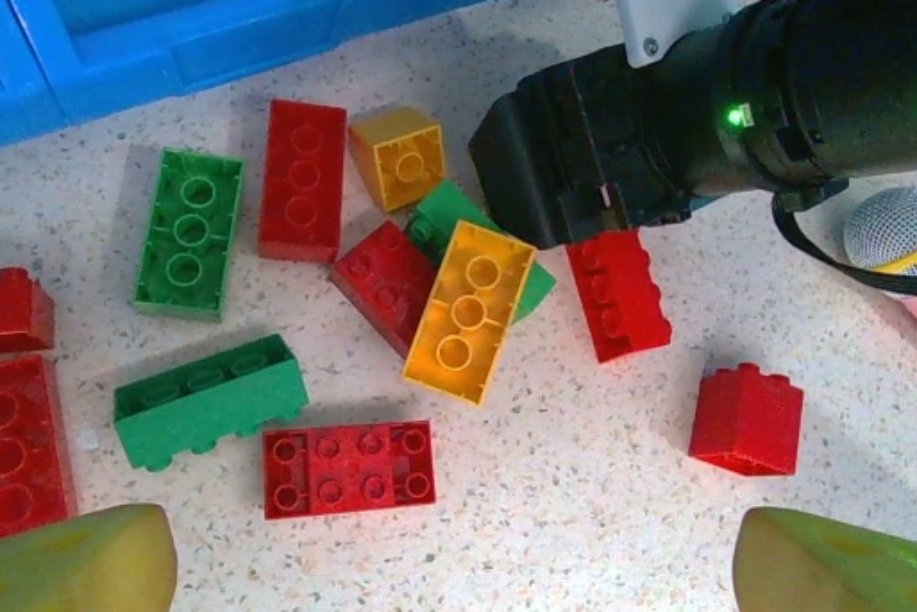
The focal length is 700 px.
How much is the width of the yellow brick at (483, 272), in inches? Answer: 1.2
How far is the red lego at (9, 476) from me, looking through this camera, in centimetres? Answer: 23.0
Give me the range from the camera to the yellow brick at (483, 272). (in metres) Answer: 0.266
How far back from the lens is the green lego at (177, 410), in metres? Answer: 0.236
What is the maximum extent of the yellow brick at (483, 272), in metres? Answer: 0.063
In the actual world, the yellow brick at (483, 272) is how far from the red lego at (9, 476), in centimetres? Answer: 17.8
